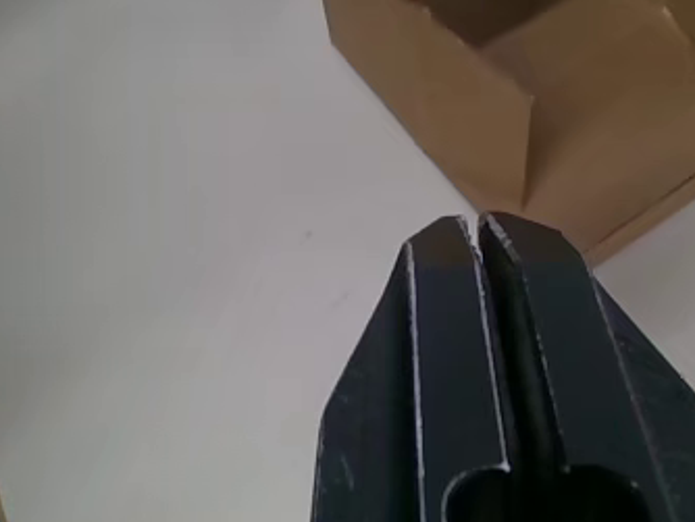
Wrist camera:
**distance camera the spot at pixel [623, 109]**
About 26 centimetres

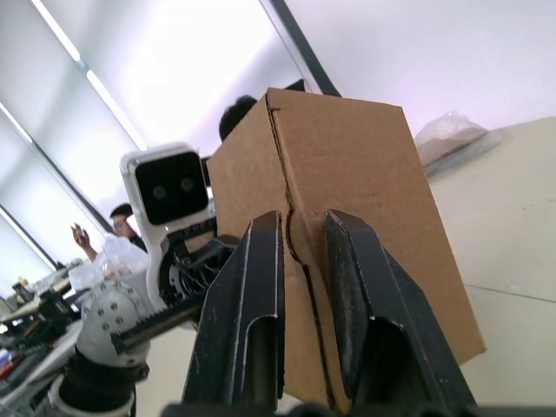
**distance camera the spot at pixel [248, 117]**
About 12 centimetres

